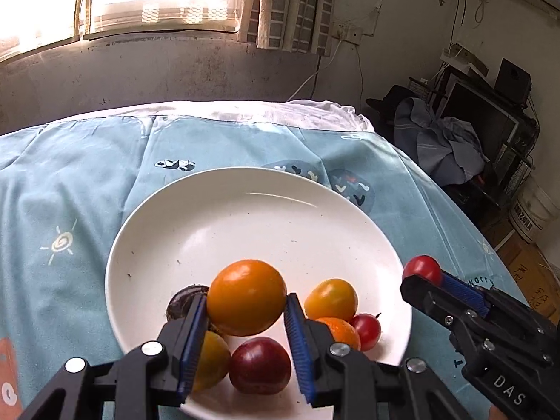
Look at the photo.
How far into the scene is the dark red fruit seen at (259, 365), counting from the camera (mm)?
The dark red fruit seen at (259, 365) sits about 137 millimetres away.

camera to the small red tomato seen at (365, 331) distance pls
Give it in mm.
Somewhere near 167 millimetres.

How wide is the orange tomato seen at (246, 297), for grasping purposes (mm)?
About 35 millimetres.

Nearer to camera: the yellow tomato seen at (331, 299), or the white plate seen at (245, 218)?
It looks like the yellow tomato is nearer.

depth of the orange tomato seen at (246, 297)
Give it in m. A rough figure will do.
0.11 metres.

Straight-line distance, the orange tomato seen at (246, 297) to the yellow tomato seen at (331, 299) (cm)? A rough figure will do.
Around 10 centimetres.

